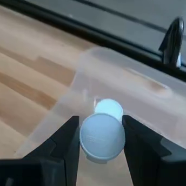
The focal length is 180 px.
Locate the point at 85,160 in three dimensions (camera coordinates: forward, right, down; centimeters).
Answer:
(20.3, -0.9, 7.9)

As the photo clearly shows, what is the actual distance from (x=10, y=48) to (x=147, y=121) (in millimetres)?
239

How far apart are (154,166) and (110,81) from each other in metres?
0.203

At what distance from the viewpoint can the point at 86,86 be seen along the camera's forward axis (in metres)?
0.254

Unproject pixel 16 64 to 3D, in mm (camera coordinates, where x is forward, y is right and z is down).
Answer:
(265, -118, -45)

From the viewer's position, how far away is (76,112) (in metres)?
0.232

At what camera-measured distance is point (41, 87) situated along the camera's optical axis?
249 millimetres

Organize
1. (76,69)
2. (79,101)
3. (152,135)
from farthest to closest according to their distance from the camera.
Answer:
(76,69), (79,101), (152,135)

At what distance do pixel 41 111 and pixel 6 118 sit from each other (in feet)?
0.148

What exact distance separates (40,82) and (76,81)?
0.052m

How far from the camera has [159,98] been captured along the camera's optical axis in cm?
25.4

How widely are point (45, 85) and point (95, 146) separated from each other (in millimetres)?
179

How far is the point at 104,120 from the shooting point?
9.4cm

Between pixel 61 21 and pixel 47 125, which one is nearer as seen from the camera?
pixel 47 125

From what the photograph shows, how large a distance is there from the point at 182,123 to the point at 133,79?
0.090 metres

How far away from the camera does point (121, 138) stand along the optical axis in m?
0.092

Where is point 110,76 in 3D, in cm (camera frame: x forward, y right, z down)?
(26.6, 2.6, -2.4)

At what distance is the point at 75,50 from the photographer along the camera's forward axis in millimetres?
289

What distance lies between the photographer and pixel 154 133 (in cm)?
8.0

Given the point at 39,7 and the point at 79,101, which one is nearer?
the point at 79,101

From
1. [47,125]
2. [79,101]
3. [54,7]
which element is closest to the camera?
[47,125]

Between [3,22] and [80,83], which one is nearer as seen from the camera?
[80,83]

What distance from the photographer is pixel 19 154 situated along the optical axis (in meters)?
0.200
